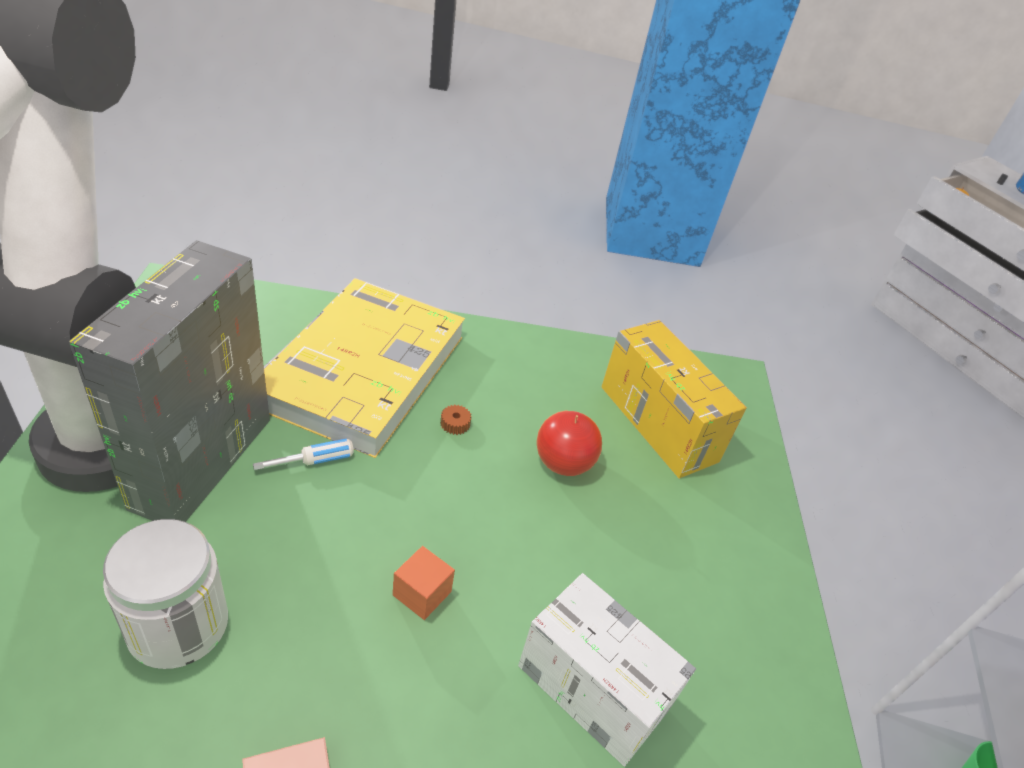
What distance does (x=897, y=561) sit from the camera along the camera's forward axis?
1.686m

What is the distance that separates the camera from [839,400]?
2.053 meters

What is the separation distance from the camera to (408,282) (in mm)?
2160

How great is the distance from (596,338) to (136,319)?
59.9 cm

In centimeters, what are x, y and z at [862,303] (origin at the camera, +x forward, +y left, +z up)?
(240.9, -110.2, 25.3)

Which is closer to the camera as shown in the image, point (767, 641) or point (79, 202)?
point (79, 202)

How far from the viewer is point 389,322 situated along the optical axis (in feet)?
3.162

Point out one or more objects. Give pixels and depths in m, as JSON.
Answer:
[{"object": "cube", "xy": [423, 582], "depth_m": 0.699}, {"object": "gear", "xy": [455, 419], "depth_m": 0.886}]

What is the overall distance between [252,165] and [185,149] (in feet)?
0.757

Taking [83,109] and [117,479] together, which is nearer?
[83,109]

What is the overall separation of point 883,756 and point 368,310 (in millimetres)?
1188

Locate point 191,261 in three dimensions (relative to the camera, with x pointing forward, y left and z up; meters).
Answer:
(0.695, 0.291, 0.111)

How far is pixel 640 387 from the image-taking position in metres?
0.907

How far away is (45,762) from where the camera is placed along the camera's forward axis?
588 mm

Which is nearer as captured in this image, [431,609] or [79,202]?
[79,202]

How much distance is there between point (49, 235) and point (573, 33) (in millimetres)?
3431

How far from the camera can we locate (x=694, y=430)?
0.840 metres

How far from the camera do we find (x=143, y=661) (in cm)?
64.2
